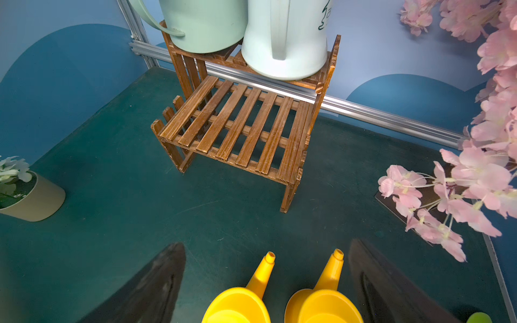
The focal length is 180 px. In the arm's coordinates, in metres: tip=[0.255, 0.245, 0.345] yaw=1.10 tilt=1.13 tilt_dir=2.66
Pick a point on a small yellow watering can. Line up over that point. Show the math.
Small yellow watering can: at (318, 305)
Where the gripper would land: (258, 289)
Error right in the picture ≈ 0.086 m
Error up in the picture ≈ -0.018 m
Picture right, in the arm's axes = (cos(yaw), sin(yaw)) = (cos(1.10), sin(1.10)) = (0.454, 0.891)
Picture up, in the arm's axes = (-sin(yaw), cos(yaw)) = (-0.891, 0.454)
Move = error right × picture right + error up × picture up = 0.086 × (0.454, 0.891) + (-0.018) × (-0.891, 0.454) = (0.055, 0.068) m
Goal = tip + move = (0.255, 0.245) + (0.055, 0.068) = (0.310, 0.313) m
Length of the move = √(0.055² + 0.068²) = 0.087 m
Lined up before moving (within 0.02 m)? 0.087 ≥ 0.02, so no
